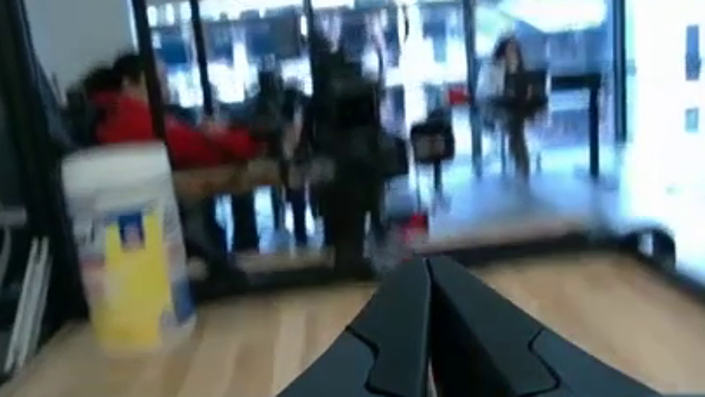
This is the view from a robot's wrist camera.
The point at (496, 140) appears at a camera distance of 4.24 meters.
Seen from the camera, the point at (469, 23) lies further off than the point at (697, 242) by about 1.59 meters.
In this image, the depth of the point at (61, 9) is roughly 3.39 meters.
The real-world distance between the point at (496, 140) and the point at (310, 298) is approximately 3.75 meters.
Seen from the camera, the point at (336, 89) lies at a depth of 0.59 meters.
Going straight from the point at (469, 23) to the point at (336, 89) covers 4.09 meters.
